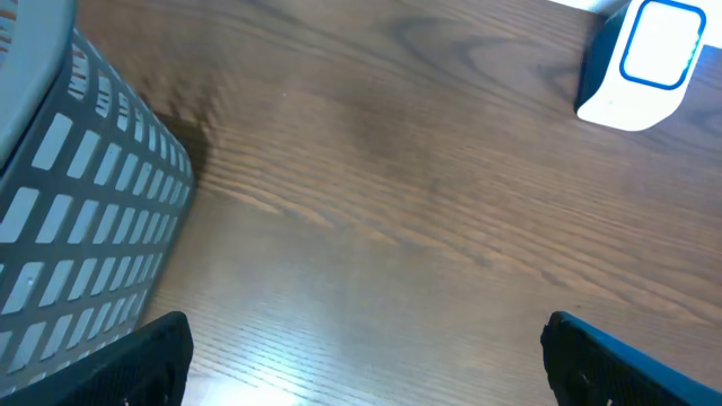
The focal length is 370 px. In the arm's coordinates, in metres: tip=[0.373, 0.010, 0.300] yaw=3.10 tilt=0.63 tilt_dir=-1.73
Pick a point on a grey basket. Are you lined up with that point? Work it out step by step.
Grey basket: at (98, 187)
Spot straight below the gripper: (337, 282)
Offset right in the picture ≈ -0.144 m
Offset up in the picture ≈ 0.060 m
Picture right, in the arm's axes = (cos(yaw), sin(yaw)) = (cos(3.10), sin(3.10)) = (-0.999, 0.042)
Picture up, in the arm's axes = (-sin(yaw), cos(yaw)) = (-0.042, -0.999)
Move = offset right × picture right + offset up × picture up = -0.144 × (-0.999, 0.042) + 0.060 × (-0.042, -0.999) = (0.141, -0.066) m
Target = tip + move = (0.373, 0.010) + (0.141, -0.066) = (0.514, -0.056) m
Length of the move = √(0.141² + (-0.066)²) = 0.156 m
Lined up (within 0.02 m)? 0.156 ≥ 0.02, so no
